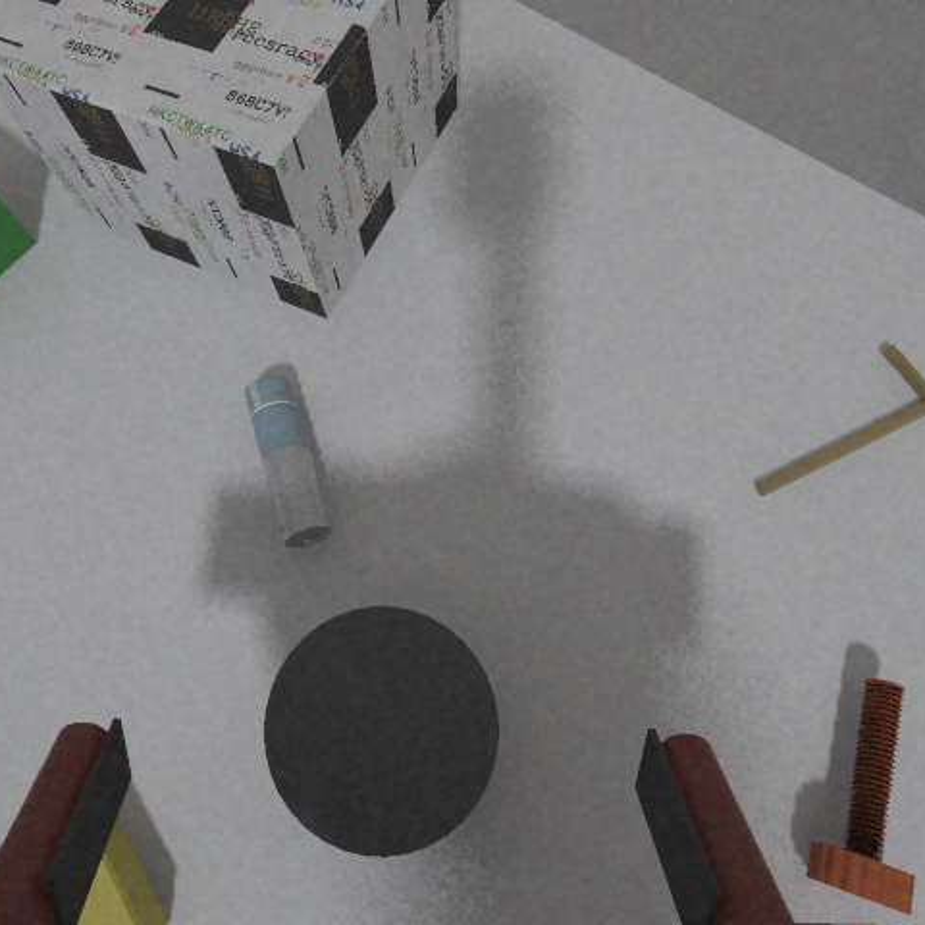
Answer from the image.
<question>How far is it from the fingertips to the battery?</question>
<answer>4.0 inches in a straight line.</answer>
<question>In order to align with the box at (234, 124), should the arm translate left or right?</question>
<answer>Left, as far as I can tell.</answer>
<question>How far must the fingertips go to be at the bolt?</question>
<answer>roughly 4.6 inches</answer>
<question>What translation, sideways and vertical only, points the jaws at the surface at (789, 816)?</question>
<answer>3.8 inches right and 2.1 inches down, then it's aligned.</answer>
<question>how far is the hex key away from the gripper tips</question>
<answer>About 6.4 inches.</answer>
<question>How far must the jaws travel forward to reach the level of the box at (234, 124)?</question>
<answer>Roughly 4.4 inches ahead of the tips.</answer>
